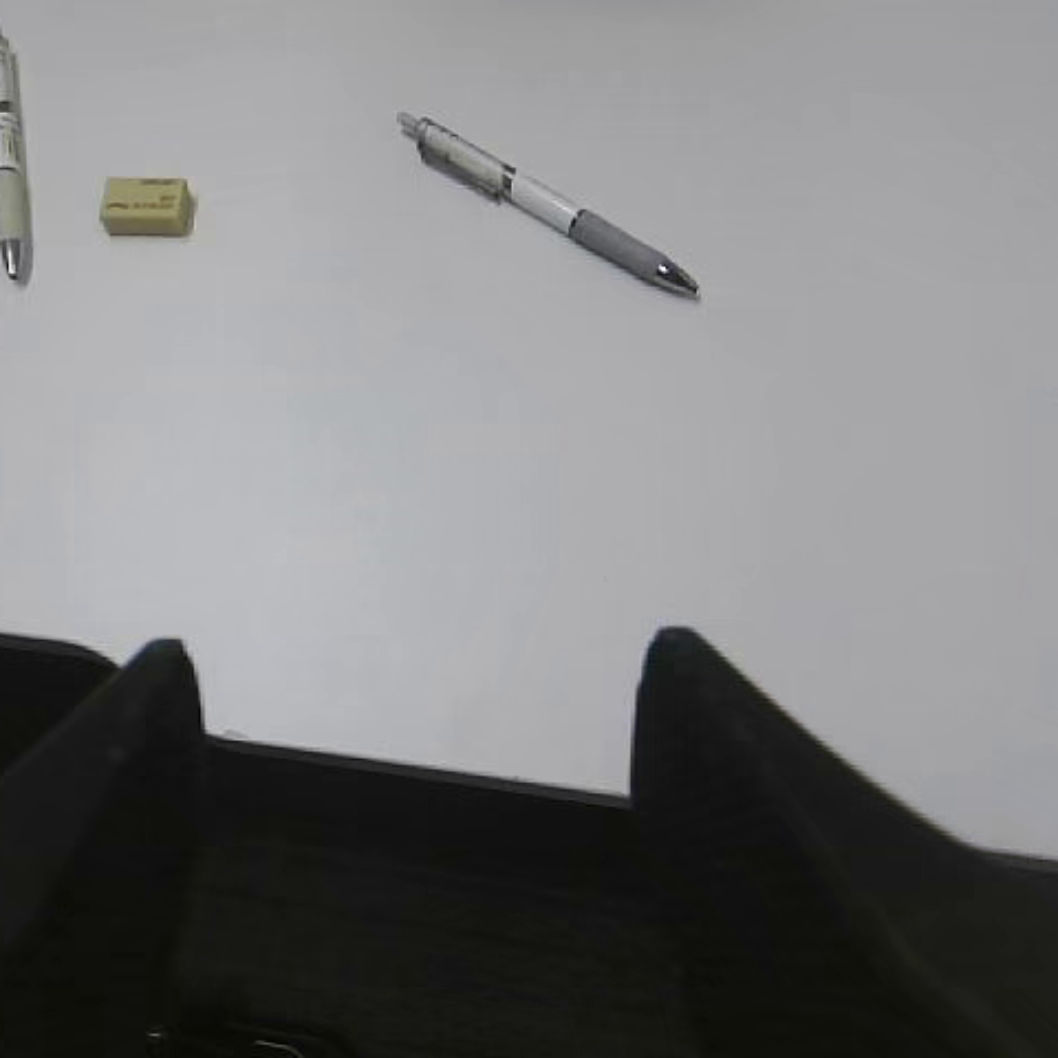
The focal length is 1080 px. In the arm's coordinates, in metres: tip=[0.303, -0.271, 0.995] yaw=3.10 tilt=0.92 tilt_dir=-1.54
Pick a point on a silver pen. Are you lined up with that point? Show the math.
Silver pen: pixel (444, 148)
Going straight down, the gripper lands at: (509, 1028)
Gap right in the picture ~ -0.004 m
Gap up in the picture ~ 0.293 m
Picture right, in the arm's axes = (cos(yaw), sin(yaw)) = (cos(3.10), sin(3.10)) = (-0.999, 0.042)
Picture up, in the arm's axes = (-sin(yaw), cos(yaw)) = (-0.042, -0.999)
Move = gap right * picture right + gap up * picture up = -0.004 * (-0.999, 0.042) + 0.293 * (-0.042, -0.999) = (-0.008, -0.293) m
Target = tip + move = (0.303, -0.271) + (-0.008, -0.293) = (0.295, -0.564) m
Length of the move = sqrt((-0.008)**2 + (-0.293)**2) = 0.293 m
Lined up (within 0.02 m)? 0.293 >= 0.02, so no
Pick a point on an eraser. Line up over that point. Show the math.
Eraser: pixel (142, 208)
Going straight down, the gripper lands at: (509, 1028)
Gap right in the picture ~ -0.124 m
Gap up in the picture ~ 0.267 m
Picture right, in the arm's axes = (cos(yaw), sin(yaw)) = (cos(3.10), sin(3.10)) = (-0.999, 0.042)
Picture up, in the arm's axes = (-sin(yaw), cos(yaw)) = (-0.042, -0.999)
Move = gap right * picture right + gap up * picture up = -0.124 * (-0.999, 0.042) + 0.267 * (-0.042, -0.999) = (0.113, -0.272) m
Target = tip + move = (0.303, -0.271) + (0.113, -0.272) = (0.416, -0.543) m
Length of the move = sqrt(0.113**2 + (-0.272)**2) = 0.295 m
Lined up to begin with (within 0.02 m)? 0.295 >= 0.02, so no
